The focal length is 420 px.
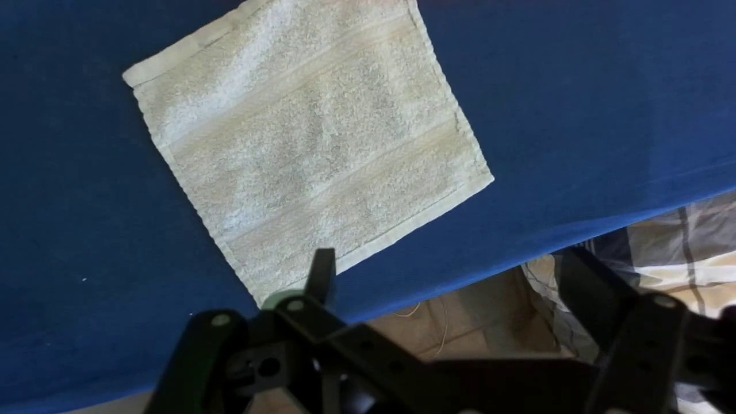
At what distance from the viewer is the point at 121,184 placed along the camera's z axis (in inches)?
13.04

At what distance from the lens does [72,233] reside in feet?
1.09

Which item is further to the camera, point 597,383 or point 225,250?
point 225,250

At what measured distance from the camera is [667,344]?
0.09 meters

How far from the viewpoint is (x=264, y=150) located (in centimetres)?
34.0

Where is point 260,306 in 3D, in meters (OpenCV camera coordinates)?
(-0.095, 0.084, 0.363)

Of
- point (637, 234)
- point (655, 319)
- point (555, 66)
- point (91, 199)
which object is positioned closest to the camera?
point (655, 319)

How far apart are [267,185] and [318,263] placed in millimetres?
216

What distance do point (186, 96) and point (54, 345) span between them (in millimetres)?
233

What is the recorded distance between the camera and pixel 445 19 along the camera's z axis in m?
0.34

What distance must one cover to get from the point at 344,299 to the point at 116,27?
0.28 metres

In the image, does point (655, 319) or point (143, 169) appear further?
point (143, 169)

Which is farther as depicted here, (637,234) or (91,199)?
(637,234)

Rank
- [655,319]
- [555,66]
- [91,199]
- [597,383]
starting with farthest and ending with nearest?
[555,66], [91,199], [655,319], [597,383]

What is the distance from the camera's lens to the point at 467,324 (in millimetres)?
1244

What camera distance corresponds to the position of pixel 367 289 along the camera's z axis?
377 mm

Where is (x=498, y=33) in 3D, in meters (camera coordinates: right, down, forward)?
(0.107, -0.147, 0.351)

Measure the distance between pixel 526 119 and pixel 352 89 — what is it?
15.3 centimetres

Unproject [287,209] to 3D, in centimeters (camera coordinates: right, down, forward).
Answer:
(-6.9, 0.0, 35.0)

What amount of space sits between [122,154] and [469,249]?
297mm

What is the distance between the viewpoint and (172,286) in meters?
0.35

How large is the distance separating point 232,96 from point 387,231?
6.59 inches

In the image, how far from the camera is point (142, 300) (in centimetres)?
35.0
